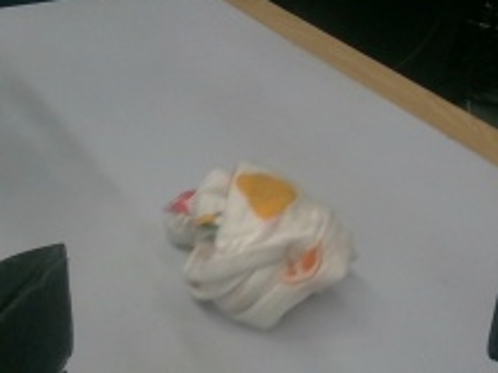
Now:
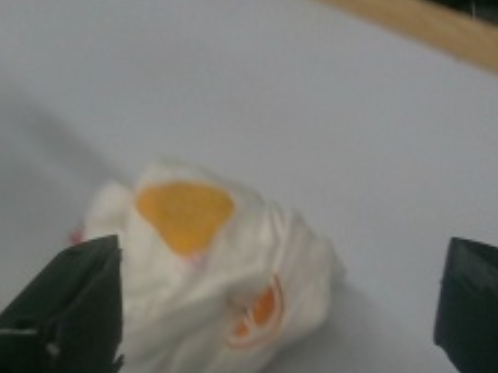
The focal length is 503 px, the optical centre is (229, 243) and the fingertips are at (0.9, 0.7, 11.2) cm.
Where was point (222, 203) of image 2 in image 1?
[289, 192]
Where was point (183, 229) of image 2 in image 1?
[264, 202]
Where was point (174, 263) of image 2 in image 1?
[257, 222]
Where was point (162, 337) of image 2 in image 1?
[243, 266]
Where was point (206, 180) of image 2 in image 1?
[279, 176]
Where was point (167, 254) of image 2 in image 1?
[253, 215]
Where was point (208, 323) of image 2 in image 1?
[272, 263]
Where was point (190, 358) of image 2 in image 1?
[256, 285]
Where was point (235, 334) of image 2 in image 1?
[288, 274]
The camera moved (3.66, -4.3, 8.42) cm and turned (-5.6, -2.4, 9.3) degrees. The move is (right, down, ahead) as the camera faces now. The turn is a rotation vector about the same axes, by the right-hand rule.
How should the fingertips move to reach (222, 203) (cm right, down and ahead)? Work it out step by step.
Match in image 1: (289, 192)
Lens distortion: small
Corrected for the turn = (289, 192) rotated by (5.6, 2.4, -9.3) degrees = (298, 130)
Disparity in x = 298 − 222 = 76 px
Pixels from centre = 298 − 229 = 69 px
Depth = (focal length × move right − pixels from centre × move ahead) ÷ disparity = (503 × 3.66 − 69 × 8.42) ÷ 76 = (1840.98 − 580.98) ÷ 76 = 1260 ÷ 76 = 16.6 cm
Right of the camera = (x − centre x) × depth ÷ focal length = (222 − 229) × 16.6 ÷ 503 = -0.2 cm
Down from the camera = (y − centre y) × depth ÷ focal length = (203 − 243) × 16.6 ÷ 503 = -1.3 cm
From the fingertips = (right, down, depth) − fingertips = (-0.2, -1.3, 16.6) − (0.9, 0.7, 11.2) = (-1.1, -2.0, 5.4) cm
If I closed now, would that point be between the fingertips? no
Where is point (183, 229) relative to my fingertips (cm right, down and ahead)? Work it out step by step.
Match in image 1: (264, 202)
Lens distortion: small
Corrected for the turn = (264, 202) rotated by (5.6, 2.4, -9.3) degrees = (275, 145)
Disparity in x = 275 − 183 = 92 px
Pixels from centre = 275 − 229 = 46 px
Depth = (focal length × move right − pixels from centre × move ahead) ÷ disparity = (503 × 3.66 − 46 × 8.42) ÷ 92 = (1840.98 − 387.32) ÷ 92 = 1453.66 ÷ 92 = 15.8 cm
Right of the camera = (x − centre x) × depth ÷ focal length = (183 − 229) × 15.8 ÷ 503 = -1.4 cm
Down from the camera = (y − centre y) × depth ÷ focal length = (229 − 243) × 15.8 ÷ 503 = -0.4 cm
From the fingertips = (right, down, depth) − fingertips = (-1.4, -0.4, 15.8) − (0.9, 0.7, 11.2) = (-2.3, -1.1, 4.6) cm
If I closed now, would that point be between the fingertips? no
